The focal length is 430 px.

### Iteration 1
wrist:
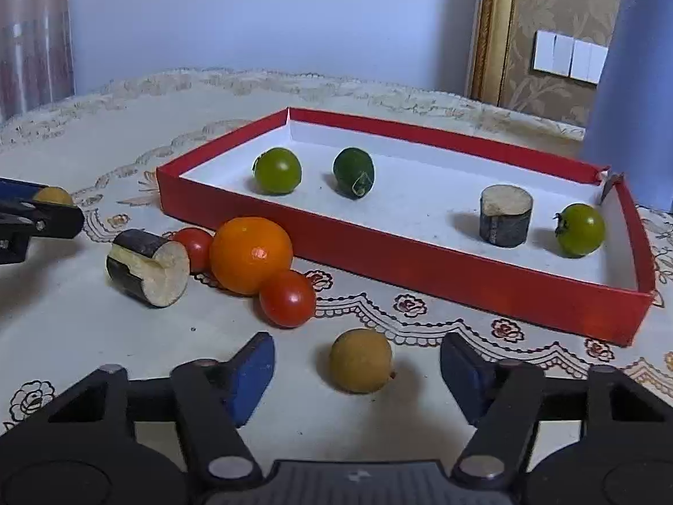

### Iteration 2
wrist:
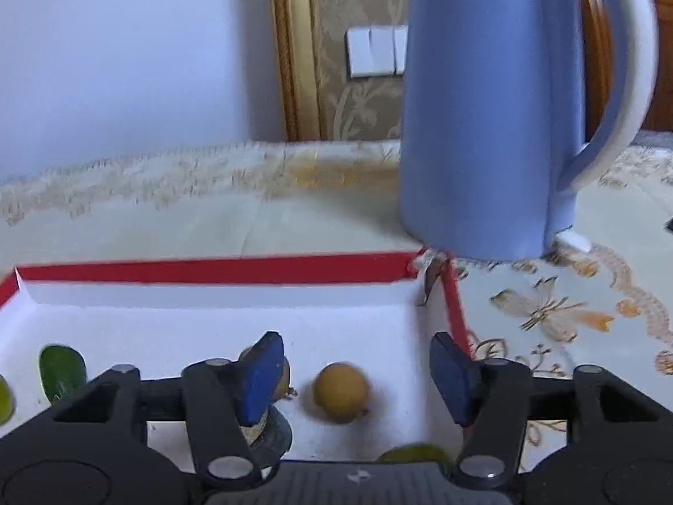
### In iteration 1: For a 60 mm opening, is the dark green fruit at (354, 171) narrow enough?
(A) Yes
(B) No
(A) Yes

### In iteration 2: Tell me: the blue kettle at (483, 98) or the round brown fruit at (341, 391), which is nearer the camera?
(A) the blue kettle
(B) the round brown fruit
(B) the round brown fruit

